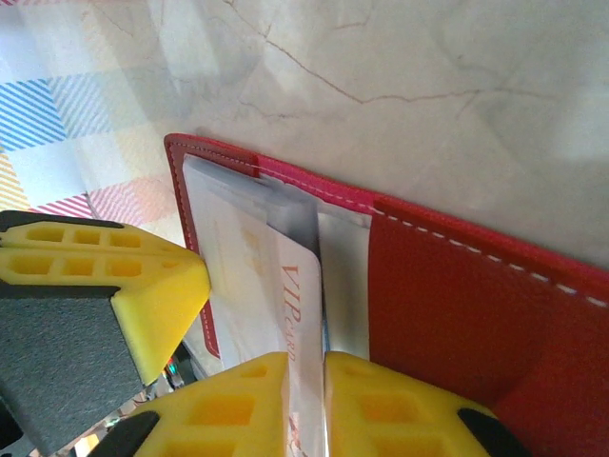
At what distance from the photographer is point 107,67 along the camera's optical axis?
199 mm

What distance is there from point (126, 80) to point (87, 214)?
505mm

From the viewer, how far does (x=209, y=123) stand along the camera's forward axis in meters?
0.119

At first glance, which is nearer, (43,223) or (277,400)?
(277,400)

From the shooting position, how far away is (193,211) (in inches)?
5.03

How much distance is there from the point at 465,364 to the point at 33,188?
0.653 m

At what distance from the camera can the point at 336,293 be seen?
0.087 meters

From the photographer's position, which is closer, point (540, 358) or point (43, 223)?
point (540, 358)

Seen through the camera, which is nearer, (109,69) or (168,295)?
(168,295)

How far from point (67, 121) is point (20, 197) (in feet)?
0.621

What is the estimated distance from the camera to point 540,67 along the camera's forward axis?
1.65 inches

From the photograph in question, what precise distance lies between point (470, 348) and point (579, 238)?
0.081ft

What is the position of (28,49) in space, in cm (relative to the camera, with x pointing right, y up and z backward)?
(-35.4, 23.4, -48.2)

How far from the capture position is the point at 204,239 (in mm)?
128

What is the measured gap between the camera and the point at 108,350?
105mm

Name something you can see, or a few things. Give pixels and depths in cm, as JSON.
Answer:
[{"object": "credit card", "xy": [285, 294], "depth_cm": 9.1}]

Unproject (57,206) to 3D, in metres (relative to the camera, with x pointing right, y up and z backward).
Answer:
(-0.378, 0.037, -0.579)

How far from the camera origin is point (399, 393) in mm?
70
